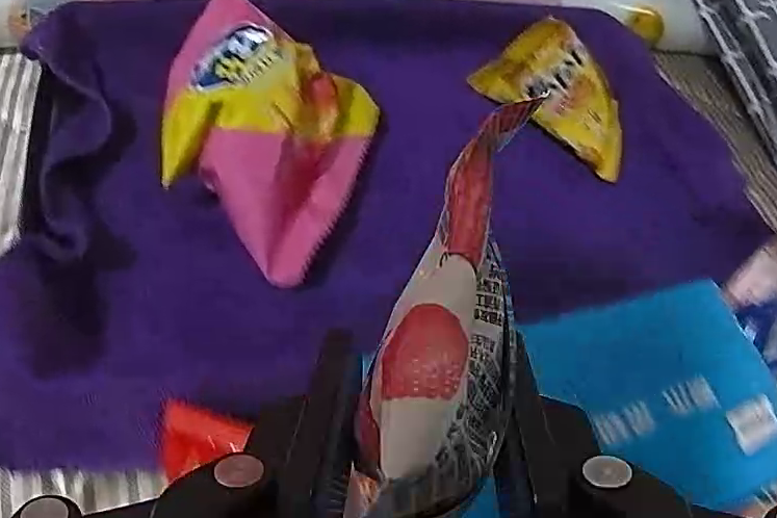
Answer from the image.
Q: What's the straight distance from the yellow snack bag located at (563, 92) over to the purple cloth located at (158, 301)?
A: about 220 mm
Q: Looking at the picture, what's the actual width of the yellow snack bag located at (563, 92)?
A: about 46 mm
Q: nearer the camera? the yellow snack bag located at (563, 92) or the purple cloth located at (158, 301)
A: the purple cloth
